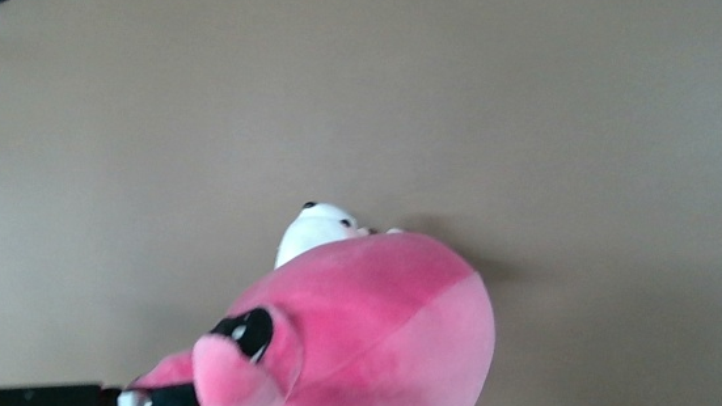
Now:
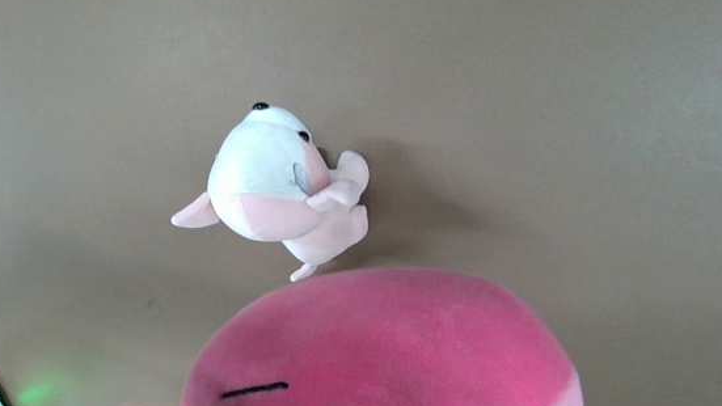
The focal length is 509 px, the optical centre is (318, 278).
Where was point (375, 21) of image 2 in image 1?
[400, 122]
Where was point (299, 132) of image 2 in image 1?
[341, 221]
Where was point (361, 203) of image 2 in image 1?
hidden
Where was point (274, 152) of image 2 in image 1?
[321, 239]
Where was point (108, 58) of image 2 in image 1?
[201, 181]
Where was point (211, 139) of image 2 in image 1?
[284, 233]
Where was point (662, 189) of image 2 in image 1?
[674, 223]
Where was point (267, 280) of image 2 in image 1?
hidden
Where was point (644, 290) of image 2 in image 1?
[680, 318]
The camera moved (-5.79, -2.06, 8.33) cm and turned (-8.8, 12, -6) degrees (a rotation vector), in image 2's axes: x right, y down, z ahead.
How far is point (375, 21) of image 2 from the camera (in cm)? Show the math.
Match in image 1: (400, 122)
Lens distortion: small
With the camera's turn undone = (400, 122) rotated by (8.8, -12, 6) degrees = (315, 39)
Parallax in x = 315 - 375 = -60 px
Pixels from centre = 315 - 318 = -3 px
Depth = (focal length × move right - pixels from centre × move ahead) / parallax = (509 × (-5.79) - (-3) × 8.33) / (-60) = (-2947.11 - (-24.99)) / (-60) = -2922.12 / (-60) = 48.7 cm
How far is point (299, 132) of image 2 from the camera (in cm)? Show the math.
Match in image 1: (341, 221)
Lens distortion: small
With the camera's turn undone = (341, 221) rotated by (8.8, -12, 6) degrees = (243, 136)
Parallax in x = 243 - 299 = -56 px
Pixels from centre = 243 - 318 = -75 px
Depth = (focal length × move right - pixels from centre × move ahead) / parallax = (509 × (-5.79) - (-75) × 8.33) / (-56) = (-2947.11 - (-624.75)) / (-56) = -2322.36 / (-56) = 41.5 cm
